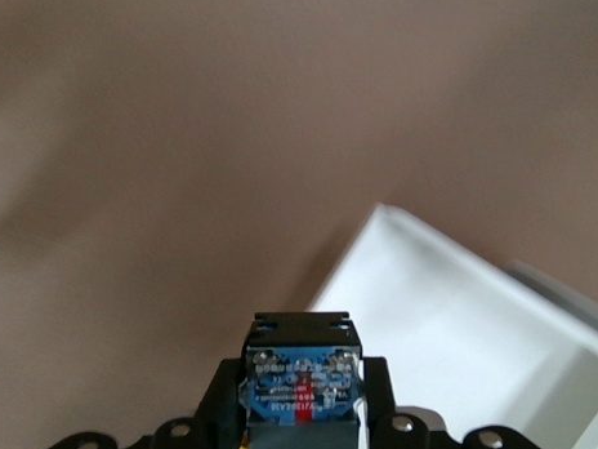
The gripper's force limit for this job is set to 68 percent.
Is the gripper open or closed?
The gripper appears to be closed.

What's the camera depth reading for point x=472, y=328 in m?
0.296 meters.

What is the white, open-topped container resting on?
It is resting on a plain brownish surface.

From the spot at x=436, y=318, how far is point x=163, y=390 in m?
0.211 meters.

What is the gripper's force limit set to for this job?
The gripper's force limit is set to 68 percent.

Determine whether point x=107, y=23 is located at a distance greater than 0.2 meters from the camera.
Yes.

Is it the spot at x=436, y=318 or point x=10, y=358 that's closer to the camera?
The spot at x=436, y=318.

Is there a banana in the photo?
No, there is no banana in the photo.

